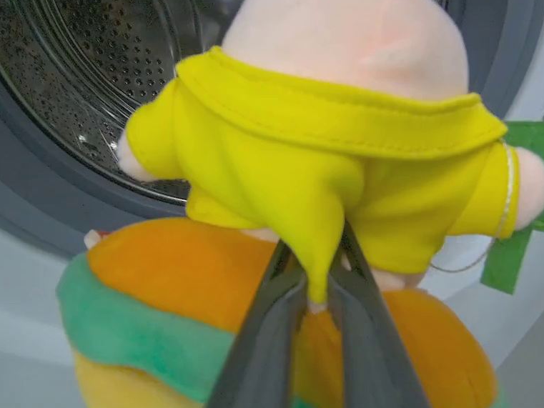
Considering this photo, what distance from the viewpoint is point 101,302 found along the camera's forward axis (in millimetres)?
100

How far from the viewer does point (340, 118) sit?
0.082 m

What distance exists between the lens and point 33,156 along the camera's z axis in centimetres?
25.2

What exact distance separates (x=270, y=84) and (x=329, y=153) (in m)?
0.022

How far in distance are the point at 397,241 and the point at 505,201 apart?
0.113 feet

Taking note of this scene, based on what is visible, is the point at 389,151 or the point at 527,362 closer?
the point at 389,151

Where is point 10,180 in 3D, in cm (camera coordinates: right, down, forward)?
(-14.5, -1.3, 21.5)

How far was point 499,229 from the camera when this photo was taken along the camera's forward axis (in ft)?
0.326

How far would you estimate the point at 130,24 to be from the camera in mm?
521

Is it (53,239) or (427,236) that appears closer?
(427,236)

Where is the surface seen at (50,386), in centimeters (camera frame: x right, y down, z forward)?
(-17.1, 14.2, 29.2)

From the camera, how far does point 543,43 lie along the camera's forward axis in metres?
0.180

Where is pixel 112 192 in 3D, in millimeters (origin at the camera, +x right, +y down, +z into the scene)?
(-123, -9, 294)

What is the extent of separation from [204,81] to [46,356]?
26.6 centimetres

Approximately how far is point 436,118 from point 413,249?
0.141 ft

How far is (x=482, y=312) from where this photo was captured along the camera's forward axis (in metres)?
0.300

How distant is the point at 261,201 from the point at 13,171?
19.6 centimetres

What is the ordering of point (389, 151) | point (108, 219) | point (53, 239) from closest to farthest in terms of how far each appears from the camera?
point (389, 151)
point (53, 239)
point (108, 219)

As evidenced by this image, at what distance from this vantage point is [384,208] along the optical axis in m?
0.098

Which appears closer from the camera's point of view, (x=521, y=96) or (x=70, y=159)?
(x=521, y=96)

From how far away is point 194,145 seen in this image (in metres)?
0.106

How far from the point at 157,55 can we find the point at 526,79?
499 millimetres

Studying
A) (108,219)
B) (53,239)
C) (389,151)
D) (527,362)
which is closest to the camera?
(389,151)
